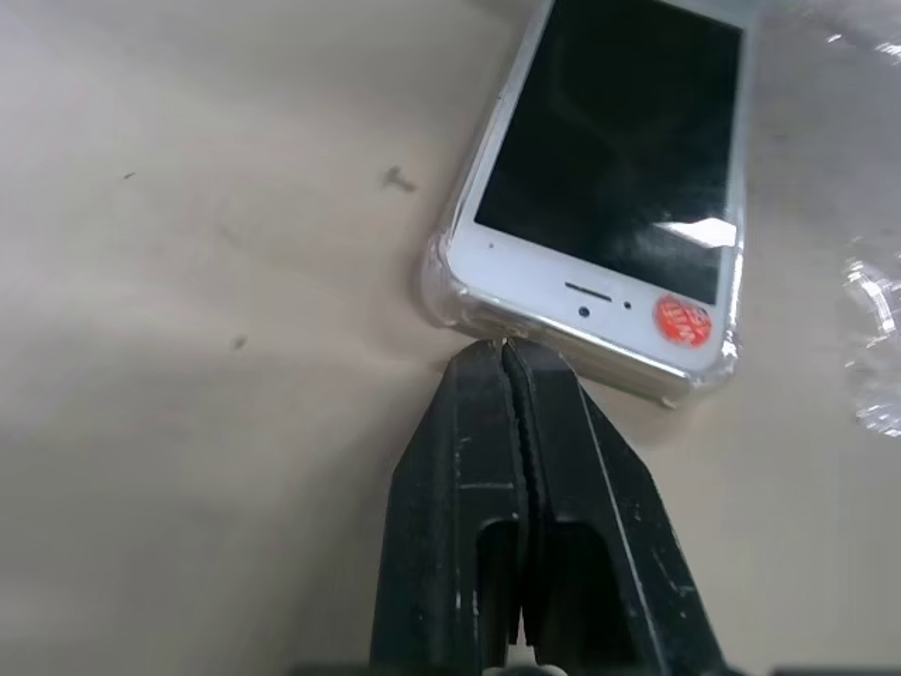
Question: Does the red sticker @ (683, 320) need moving right or left to be centred horizontally in the frame? Answer in JSON.
Answer: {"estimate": "left"}

Question: The red sticker @ (683, 320) remains still. In the picture, must the white smartphone @ (599, 214) travel down or up to get to it? Answer in JSON.
Answer: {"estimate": "down"}

